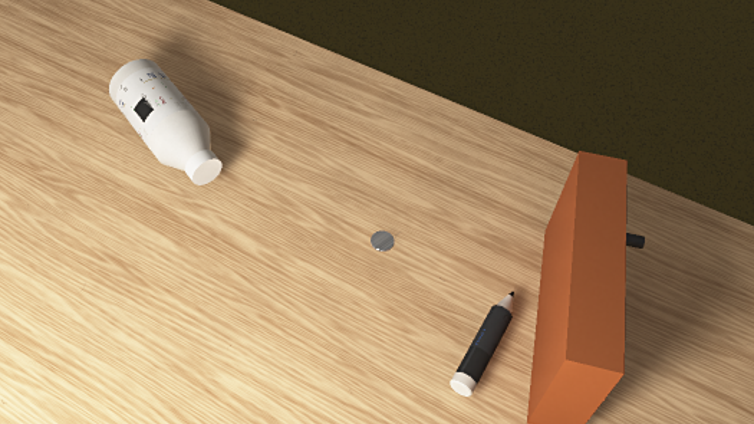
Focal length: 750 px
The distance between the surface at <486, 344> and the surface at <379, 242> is 12.7 centimetres.
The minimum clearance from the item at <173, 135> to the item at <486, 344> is 26.0 centimetres.
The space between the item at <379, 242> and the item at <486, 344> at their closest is 9.7 centimetres.
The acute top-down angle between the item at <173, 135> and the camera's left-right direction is 51 deg.
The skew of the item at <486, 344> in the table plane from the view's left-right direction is 60 deg.
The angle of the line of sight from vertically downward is 35 deg.
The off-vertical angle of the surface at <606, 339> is 90 deg.
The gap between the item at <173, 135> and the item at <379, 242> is 14.6 centimetres.
